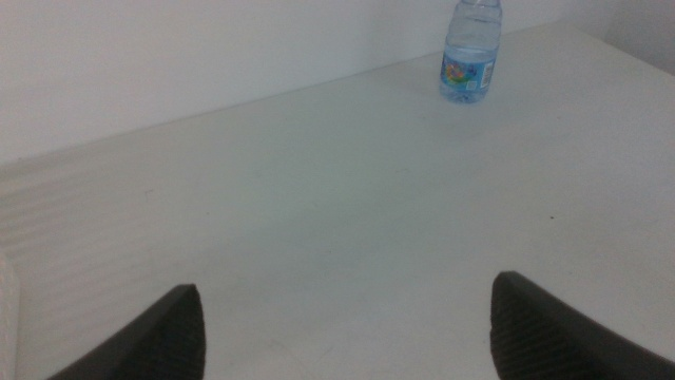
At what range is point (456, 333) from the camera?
0.387 metres

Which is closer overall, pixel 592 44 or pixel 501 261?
pixel 501 261

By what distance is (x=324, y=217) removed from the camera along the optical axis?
0.487 m

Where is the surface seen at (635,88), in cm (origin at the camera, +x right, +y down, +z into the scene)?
(40.5, -13.7, 65.2)

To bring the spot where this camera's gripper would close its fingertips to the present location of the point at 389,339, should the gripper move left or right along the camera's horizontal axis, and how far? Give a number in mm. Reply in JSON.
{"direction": "right", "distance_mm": 38}

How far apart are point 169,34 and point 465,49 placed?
352 mm

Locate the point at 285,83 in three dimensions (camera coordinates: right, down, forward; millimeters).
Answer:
(-73, -147, 669)

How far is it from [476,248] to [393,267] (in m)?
0.082

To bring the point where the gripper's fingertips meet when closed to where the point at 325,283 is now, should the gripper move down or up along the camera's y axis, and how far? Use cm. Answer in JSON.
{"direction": "down", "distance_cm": 5.3}

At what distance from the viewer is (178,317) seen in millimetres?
99

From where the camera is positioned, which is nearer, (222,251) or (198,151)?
(222,251)

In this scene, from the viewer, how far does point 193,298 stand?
0.108 m

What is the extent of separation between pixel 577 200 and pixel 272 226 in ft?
1.032

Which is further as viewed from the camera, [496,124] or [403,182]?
[496,124]

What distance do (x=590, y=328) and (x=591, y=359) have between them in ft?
0.038

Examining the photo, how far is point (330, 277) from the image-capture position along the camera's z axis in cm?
43.1

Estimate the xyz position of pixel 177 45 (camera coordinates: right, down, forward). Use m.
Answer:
(-0.189, -0.170, 0.569)

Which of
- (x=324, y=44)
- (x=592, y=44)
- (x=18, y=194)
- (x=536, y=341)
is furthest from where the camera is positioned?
(x=592, y=44)

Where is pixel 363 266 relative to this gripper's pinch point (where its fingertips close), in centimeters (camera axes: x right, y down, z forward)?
(2.0, 4.0, 32.0)

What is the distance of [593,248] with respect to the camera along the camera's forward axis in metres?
0.449

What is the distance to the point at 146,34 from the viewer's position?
546mm

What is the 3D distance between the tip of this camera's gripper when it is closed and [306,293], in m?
0.306

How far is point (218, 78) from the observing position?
61.9cm

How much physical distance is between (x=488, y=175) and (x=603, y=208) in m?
0.116

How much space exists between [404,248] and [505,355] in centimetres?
34.5

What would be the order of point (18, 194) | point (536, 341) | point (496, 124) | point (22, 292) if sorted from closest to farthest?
1. point (536, 341)
2. point (22, 292)
3. point (18, 194)
4. point (496, 124)

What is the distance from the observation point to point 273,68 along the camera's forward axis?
64.5 centimetres
